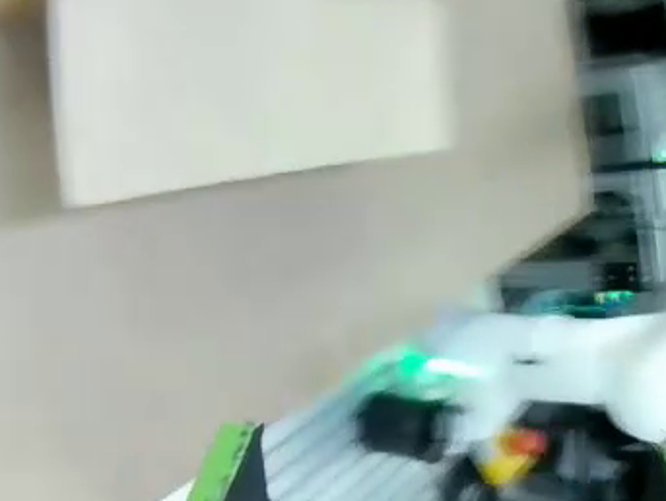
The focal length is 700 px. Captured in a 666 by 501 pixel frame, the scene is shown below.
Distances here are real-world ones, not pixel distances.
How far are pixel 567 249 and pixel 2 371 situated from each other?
1940 mm

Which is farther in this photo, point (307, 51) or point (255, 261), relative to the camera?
point (255, 261)

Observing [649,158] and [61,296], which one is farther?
[649,158]

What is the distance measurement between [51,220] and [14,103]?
0.082m

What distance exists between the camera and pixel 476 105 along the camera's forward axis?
0.792 m

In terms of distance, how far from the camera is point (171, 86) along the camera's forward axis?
397mm

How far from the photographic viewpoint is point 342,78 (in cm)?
49.3

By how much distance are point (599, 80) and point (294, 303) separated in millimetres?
1442

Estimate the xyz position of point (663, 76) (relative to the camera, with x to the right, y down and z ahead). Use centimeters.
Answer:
(85.8, -46.7, 167.3)

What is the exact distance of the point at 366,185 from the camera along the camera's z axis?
66.9cm

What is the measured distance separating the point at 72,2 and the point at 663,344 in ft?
2.097

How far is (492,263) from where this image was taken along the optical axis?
2.697 ft

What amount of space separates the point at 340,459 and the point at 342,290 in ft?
0.967

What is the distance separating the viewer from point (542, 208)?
2.984 ft

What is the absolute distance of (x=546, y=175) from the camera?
913mm

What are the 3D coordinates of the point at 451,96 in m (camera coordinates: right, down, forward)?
(0.129, -0.172, 0.760)

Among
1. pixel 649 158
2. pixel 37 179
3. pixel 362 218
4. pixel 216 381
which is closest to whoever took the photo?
pixel 37 179

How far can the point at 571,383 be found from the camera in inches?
32.00

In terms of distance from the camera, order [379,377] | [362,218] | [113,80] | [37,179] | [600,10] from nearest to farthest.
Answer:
[113,80], [37,179], [362,218], [379,377], [600,10]

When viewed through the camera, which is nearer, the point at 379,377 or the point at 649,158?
the point at 379,377

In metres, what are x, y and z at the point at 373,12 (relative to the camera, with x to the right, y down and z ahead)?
(0.029, -0.181, 0.515)

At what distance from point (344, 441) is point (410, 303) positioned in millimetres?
232

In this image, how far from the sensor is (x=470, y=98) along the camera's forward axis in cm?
78.3
